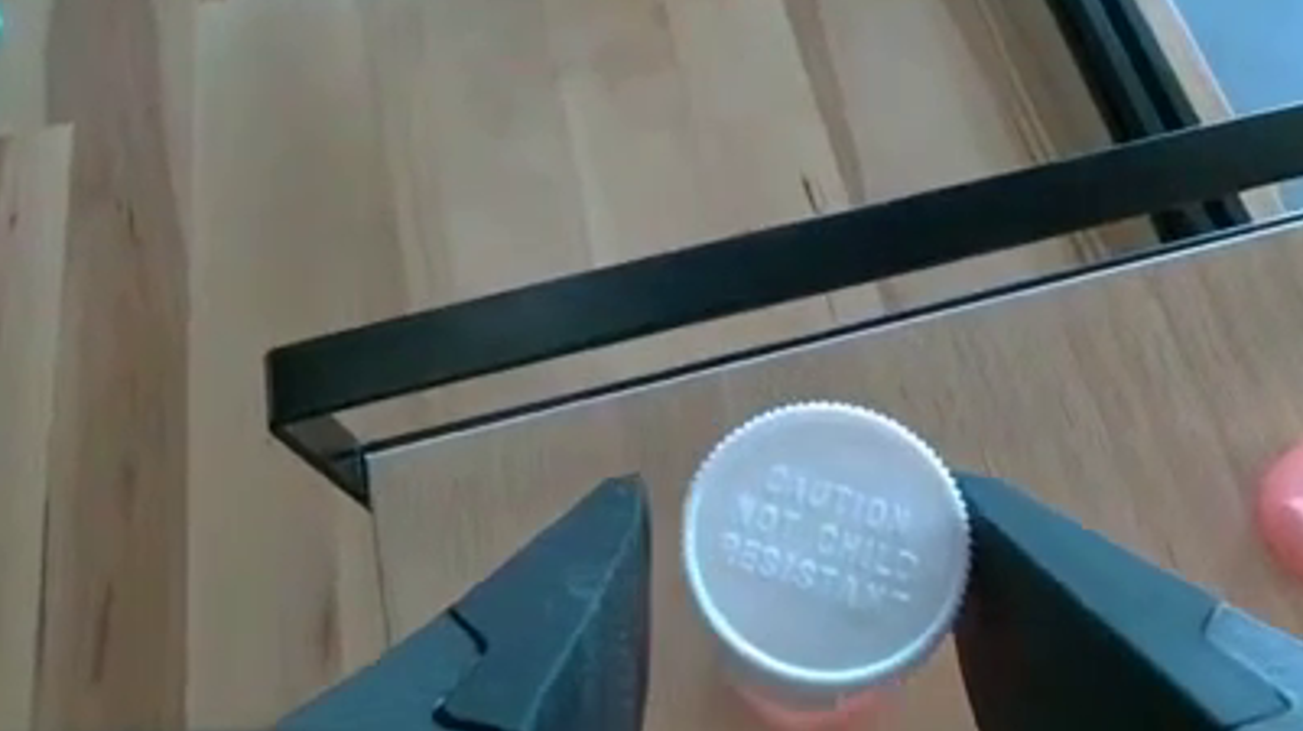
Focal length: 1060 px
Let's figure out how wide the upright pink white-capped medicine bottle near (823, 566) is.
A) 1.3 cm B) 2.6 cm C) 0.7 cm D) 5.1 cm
B
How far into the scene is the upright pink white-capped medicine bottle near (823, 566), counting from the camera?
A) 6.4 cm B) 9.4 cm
B
